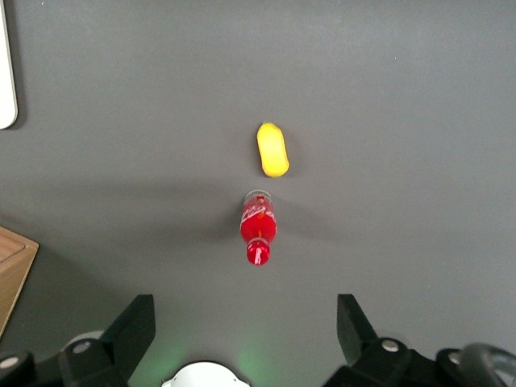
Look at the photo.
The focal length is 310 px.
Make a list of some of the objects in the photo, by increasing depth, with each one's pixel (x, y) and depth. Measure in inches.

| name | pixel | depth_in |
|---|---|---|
| red soda bottle | [258, 224] | 16.2 |
| yellow plastic object | [270, 138] | 18.2 |
| white rectangular object | [8, 106] | 18.8 |
| wooden box | [18, 253] | 20.2 |

